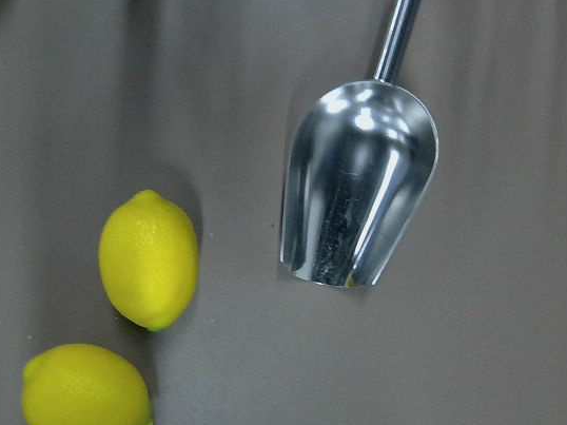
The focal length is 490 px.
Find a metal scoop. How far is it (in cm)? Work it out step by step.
Position in the image: (364, 157)
Endpoints: (321, 98), (437, 156)
Size in pixels = sqrt((437 - 321)^2 + (156 - 98)^2) = 130 px
Real size ≈ 8.6 cm
Distance from the camera = focal length * real size / size in pixels = 490 * 8.6 / 130 = 32.4 cm
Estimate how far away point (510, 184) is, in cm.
36.8
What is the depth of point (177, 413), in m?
0.37
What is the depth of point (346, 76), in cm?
35.9
